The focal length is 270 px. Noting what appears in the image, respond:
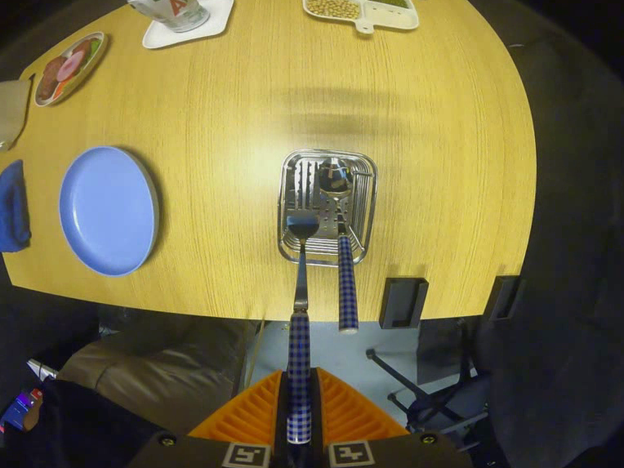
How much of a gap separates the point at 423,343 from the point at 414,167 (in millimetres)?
1287

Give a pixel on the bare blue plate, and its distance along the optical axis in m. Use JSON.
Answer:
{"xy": [108, 209], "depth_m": 0.306}

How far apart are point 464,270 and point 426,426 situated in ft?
2.71

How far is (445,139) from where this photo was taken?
27.8 cm

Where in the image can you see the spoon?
(346, 278)

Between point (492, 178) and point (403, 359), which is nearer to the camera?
point (492, 178)

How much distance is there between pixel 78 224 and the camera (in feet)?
0.99

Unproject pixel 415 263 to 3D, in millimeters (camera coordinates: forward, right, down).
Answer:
(323, 132, 40)

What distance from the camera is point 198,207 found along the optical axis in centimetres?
31.4

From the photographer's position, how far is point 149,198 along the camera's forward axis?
0.932ft

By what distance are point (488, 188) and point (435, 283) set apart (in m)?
0.16

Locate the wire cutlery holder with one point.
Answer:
(366, 209)

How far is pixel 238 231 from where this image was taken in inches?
12.57

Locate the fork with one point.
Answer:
(301,290)

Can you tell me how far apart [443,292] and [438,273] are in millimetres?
38

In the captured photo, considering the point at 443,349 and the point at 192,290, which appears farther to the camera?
the point at 443,349

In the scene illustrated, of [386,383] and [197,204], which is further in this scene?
[386,383]

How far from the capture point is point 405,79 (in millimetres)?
261

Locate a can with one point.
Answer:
[167,1]

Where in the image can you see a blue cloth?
[7,207]

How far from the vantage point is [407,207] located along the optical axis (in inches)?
11.97

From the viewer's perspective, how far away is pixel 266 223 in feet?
1.03

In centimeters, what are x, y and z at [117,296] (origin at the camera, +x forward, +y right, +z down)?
(35.1, -32.7, 10.9)
